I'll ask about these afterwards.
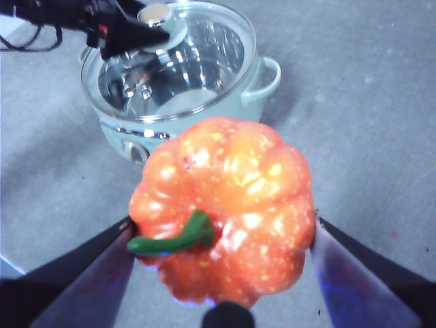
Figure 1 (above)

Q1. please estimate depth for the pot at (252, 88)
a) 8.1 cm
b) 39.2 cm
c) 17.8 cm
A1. b) 39.2 cm

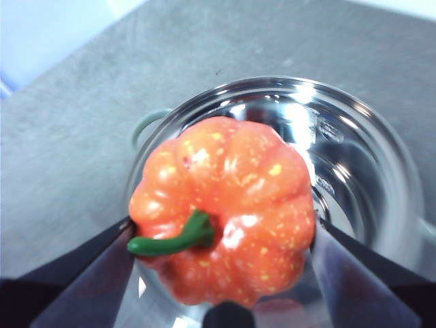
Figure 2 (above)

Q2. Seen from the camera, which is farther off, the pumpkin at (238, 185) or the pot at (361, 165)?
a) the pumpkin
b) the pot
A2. b) the pot

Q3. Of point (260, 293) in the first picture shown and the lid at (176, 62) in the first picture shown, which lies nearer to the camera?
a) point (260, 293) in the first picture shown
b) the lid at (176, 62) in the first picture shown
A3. a) point (260, 293) in the first picture shown

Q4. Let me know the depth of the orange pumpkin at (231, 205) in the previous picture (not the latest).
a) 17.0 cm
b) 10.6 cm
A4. b) 10.6 cm

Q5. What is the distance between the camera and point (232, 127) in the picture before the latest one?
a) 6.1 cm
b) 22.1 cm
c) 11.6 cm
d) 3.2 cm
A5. c) 11.6 cm

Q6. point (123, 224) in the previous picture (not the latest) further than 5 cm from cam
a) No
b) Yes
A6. b) Yes

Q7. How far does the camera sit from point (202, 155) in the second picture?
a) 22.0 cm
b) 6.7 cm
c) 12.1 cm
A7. c) 12.1 cm

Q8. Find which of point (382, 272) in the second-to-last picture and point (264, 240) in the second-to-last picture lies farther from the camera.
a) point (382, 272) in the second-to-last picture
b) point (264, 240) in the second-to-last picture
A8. b) point (264, 240) in the second-to-last picture

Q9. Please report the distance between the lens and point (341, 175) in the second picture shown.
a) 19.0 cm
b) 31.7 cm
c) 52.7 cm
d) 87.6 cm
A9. b) 31.7 cm

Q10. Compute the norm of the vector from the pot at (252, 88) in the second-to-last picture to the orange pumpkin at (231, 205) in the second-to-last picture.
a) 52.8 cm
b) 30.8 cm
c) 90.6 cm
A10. b) 30.8 cm

